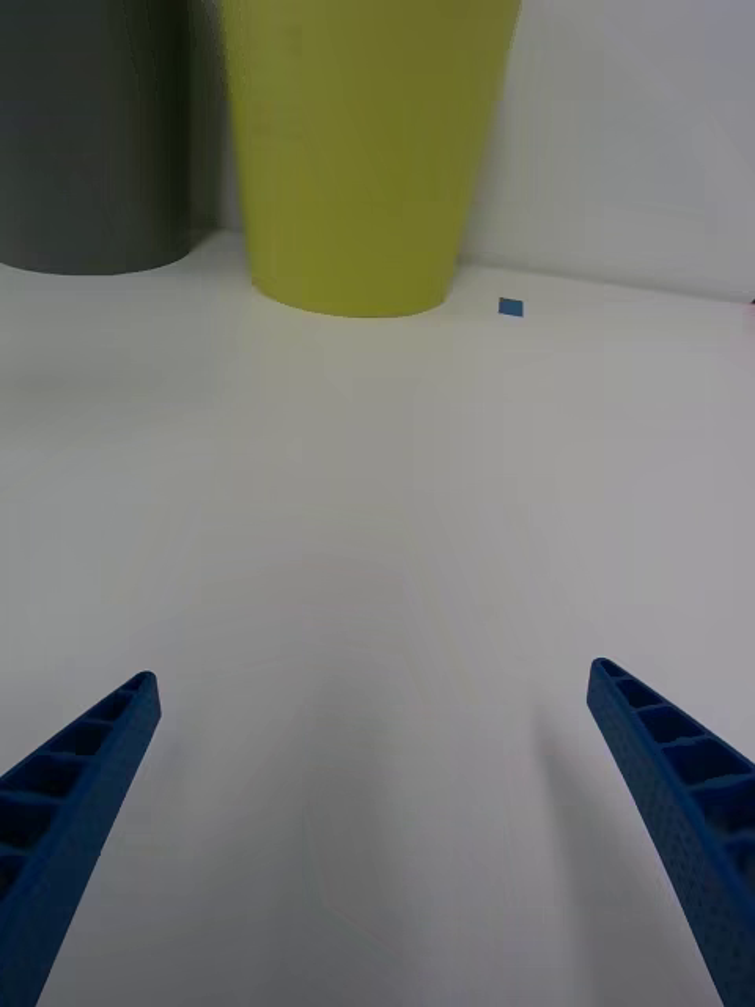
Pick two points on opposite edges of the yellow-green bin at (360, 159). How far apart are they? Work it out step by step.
Real size ~ 16.1 cm
Opposite edges: (236, 158), (478, 158)
Size in the image = 478 - 236 = 242 px
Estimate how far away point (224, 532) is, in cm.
24.5
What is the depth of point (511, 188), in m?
0.534
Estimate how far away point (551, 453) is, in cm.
31.5
